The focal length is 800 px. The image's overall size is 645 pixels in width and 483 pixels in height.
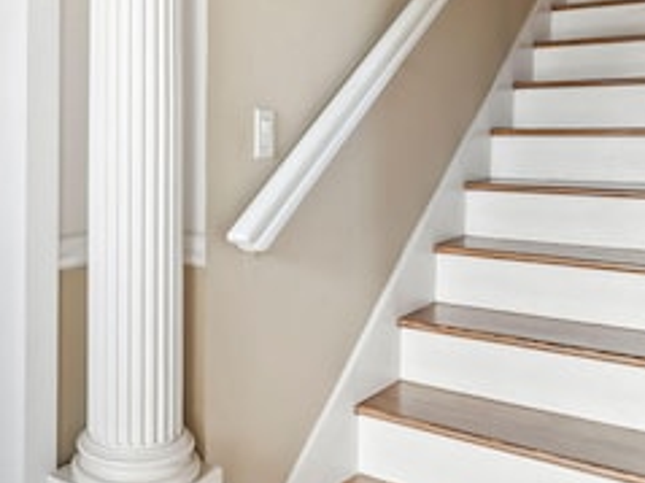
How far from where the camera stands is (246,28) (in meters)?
1.61

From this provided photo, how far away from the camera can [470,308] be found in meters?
2.44

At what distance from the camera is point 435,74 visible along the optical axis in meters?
2.45

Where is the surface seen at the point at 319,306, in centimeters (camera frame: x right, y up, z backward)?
(-2, -14, -193)

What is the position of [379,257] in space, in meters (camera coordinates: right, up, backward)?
(0.13, -0.03, -2.18)

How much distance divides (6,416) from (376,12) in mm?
1360

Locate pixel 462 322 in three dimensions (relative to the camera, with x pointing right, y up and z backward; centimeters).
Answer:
(35, -20, -229)

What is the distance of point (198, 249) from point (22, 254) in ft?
1.14

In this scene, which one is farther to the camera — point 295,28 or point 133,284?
point 295,28

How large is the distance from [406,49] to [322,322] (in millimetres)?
687

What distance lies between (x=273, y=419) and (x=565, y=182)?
1391 millimetres

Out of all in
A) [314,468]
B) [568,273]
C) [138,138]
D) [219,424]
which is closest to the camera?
[138,138]

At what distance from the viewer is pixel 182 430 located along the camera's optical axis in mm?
1516

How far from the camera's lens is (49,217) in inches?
53.9

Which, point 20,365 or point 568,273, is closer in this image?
point 20,365

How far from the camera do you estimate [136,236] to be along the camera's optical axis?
4.52 feet

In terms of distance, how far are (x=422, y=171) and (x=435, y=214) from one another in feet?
0.50

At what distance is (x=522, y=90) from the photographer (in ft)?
9.76

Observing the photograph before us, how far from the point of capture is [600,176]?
268cm

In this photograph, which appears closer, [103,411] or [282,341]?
[103,411]

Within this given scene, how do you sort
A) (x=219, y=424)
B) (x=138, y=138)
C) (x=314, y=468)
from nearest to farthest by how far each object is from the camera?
(x=138, y=138)
(x=219, y=424)
(x=314, y=468)

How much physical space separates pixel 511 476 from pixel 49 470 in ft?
3.28

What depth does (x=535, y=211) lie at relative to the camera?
8.51 ft
